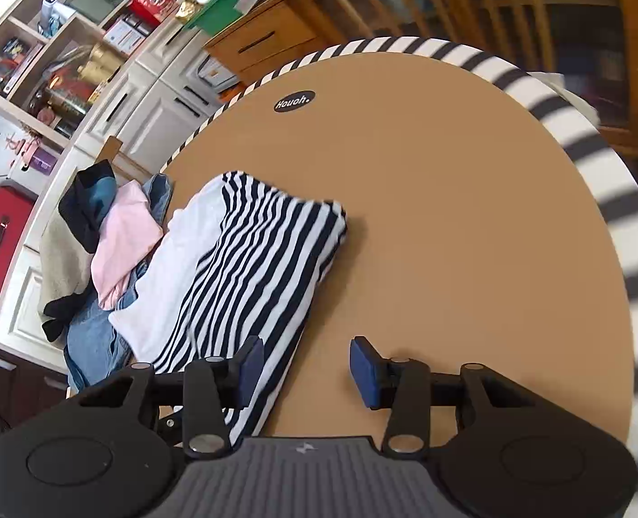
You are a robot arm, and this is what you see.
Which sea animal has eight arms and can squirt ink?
An octopus
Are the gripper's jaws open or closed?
They are open
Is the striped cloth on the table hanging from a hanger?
No, it's lying flat
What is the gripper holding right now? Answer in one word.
Nothing
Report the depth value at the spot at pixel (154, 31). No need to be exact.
107 cm
